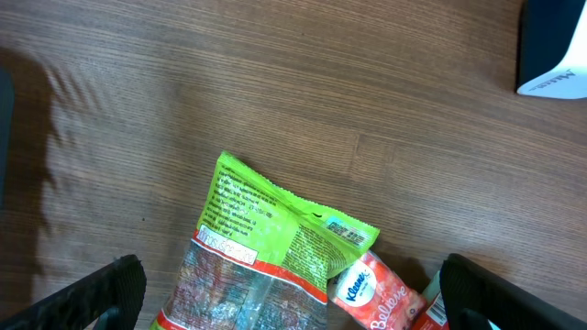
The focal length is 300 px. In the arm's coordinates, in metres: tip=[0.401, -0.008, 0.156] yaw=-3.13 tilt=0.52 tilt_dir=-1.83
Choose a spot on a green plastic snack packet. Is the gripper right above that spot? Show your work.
Green plastic snack packet: at (276, 242)
Going straight down, the gripper lands at: (266, 217)
Error right in the image ≈ 0.007 m
Error up in the image ≈ -0.018 m
Image right, in the arm's axes = (cos(yaw), sin(yaw)) = (cos(-3.13), sin(-3.13)) = (-1.000, -0.012)
Image up, in the arm's axes = (-sin(yaw), cos(yaw)) = (0.012, -1.000)
Move = error right · image right + error up · image up = 0.007 · (-1.000, -0.012) + (-0.018) · (0.012, -1.000) = (-0.007, 0.018) m
Goal = tip + move = (0.401, -0.008) + (-0.007, 0.018) = (0.394, 0.010) m
Distance to move = √((-0.007)² + 0.018²) = 0.019 m
Lined up (within 0.02 m)? 0.019 < 0.02, so yes
